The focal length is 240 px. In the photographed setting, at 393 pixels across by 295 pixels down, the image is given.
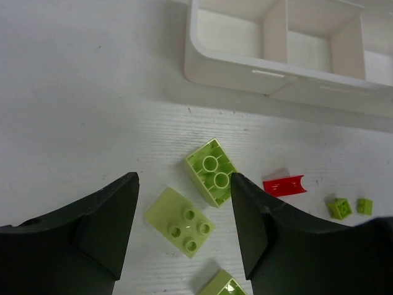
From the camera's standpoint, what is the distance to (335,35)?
10.52 inches

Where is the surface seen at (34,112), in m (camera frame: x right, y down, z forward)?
(-0.124, -0.027, 0.185)

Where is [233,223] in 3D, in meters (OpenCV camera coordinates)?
(0.033, 0.068, 0.214)

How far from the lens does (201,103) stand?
223 mm

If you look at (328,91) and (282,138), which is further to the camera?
(282,138)

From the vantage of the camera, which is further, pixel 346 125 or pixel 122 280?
pixel 346 125

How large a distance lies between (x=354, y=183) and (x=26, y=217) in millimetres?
306

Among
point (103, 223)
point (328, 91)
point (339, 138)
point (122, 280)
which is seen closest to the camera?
point (103, 223)

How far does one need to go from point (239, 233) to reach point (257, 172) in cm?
11.5

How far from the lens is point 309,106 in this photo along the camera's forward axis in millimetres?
256

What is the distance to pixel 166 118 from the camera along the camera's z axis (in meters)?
0.212

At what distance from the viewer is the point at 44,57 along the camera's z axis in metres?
0.193

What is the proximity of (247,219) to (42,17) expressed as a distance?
22.1 cm

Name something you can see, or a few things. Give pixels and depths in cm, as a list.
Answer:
- upturned green brick (211, 170): 19.1 cm
- flat green lego (180, 220): 18.2 cm

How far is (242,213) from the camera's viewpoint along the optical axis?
0.115 metres

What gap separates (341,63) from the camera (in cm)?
25.6

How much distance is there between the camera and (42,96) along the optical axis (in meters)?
0.188

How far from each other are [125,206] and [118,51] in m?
0.148
